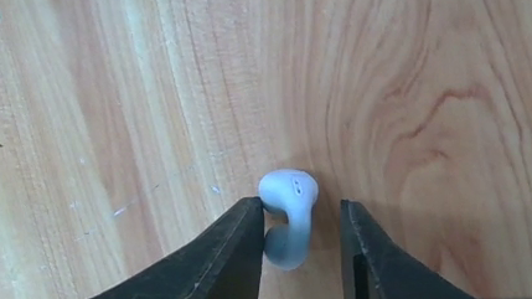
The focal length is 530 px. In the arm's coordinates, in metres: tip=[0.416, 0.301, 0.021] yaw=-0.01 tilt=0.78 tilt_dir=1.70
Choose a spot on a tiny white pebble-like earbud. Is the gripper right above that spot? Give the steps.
Tiny white pebble-like earbud: pixel (288, 189)
Going straight down, the gripper lands at: (303, 213)
Error right in the picture ≈ -0.004 m
Error up in the picture ≈ 0.006 m
Picture right, in the arm's axes = (cos(yaw), sin(yaw)) = (cos(-0.01), sin(-0.01)) = (1.000, -0.010)
Picture up, in the arm's axes = (-sin(yaw), cos(yaw)) = (0.010, 1.000)
Move = error right × picture right + error up × picture up = -0.004 × (1.000, -0.010) + 0.006 × (0.010, 1.000) = (-0.004, 0.006) m
New position = tip + move = (0.416, 0.301) + (-0.004, 0.006) = (0.412, 0.307) m
Length of the move = √((-0.004)² + 0.006²) = 0.007 m
Lined up (within 0.02 m)? 0.007 < 0.02, so yes
